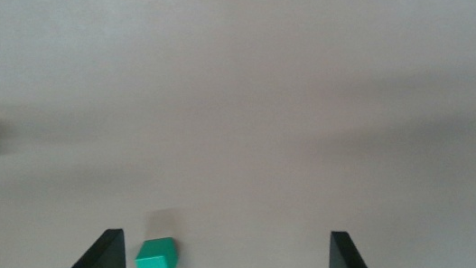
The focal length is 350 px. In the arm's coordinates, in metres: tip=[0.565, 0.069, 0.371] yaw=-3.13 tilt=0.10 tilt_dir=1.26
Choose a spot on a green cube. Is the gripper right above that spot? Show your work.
Green cube: at (156, 260)
Spot straight below the gripper: (252, 100)
Gap right in the image ≈ -0.153 m
Gap up in the image ≈ -0.249 m
Image right, in the arm's axes = (cos(yaw), sin(yaw)) = (cos(-3.13), sin(-3.13)) = (-1.000, -0.012)
Image up, in the arm's axes = (-sin(yaw), cos(yaw)) = (0.012, -1.000)
Move = gap right × image right + gap up × image up = -0.153 × (-1.000, -0.012) + (-0.249) × (0.012, -1.000) = (0.150, 0.251) m
Goal = tip + move = (0.565, 0.069) + (0.150, 0.251) = (0.715, 0.320) m
Length of the move = √(0.150² + 0.251²) = 0.292 m
Lined up (within 0.02 m)? 0.292 ≥ 0.02, so no
